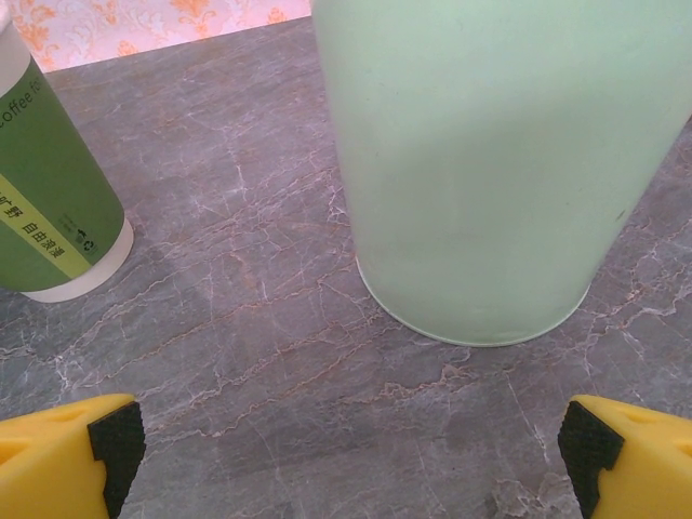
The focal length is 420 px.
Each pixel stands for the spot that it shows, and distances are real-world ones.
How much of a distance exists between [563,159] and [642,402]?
0.344 ft

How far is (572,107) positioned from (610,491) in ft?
0.240

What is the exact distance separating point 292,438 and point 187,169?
0.177 m

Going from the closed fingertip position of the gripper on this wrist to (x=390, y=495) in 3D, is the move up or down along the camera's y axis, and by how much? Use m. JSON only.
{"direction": "down", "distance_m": 0.044}

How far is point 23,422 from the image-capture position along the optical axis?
0.252ft

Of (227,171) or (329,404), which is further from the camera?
(227,171)

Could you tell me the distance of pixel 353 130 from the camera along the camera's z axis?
0.390 ft

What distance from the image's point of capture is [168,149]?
0.895ft

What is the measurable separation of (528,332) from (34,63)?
21.3 cm

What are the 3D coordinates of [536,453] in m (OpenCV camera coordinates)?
(0.063, 0.066, 0.141)

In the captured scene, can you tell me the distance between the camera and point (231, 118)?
287mm

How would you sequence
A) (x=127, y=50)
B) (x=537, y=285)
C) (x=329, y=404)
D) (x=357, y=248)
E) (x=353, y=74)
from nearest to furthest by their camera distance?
(x=353, y=74) → (x=537, y=285) → (x=329, y=404) → (x=357, y=248) → (x=127, y=50)

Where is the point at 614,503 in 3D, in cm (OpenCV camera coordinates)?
(4.8, 4.5, 7.6)

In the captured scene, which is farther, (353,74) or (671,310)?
(671,310)

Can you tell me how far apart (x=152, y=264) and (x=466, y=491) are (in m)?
0.173

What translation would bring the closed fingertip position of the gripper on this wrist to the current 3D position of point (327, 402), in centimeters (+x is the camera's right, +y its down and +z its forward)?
(-0.9, 2.0, 6.6)

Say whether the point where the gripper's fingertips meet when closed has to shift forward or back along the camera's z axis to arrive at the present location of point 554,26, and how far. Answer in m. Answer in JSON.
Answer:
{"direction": "back", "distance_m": 0.022}

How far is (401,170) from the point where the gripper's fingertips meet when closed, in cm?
6.2

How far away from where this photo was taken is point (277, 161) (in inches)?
9.91

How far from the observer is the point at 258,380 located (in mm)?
168

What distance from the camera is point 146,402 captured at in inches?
6.60

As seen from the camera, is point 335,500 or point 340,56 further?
point 335,500

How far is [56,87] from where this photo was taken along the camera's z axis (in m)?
0.348

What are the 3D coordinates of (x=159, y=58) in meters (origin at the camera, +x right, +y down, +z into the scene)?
(-0.163, -0.168, 0.357)

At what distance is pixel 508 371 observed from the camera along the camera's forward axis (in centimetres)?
15.9

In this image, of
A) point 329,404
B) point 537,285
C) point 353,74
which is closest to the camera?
point 353,74

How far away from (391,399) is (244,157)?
172 mm
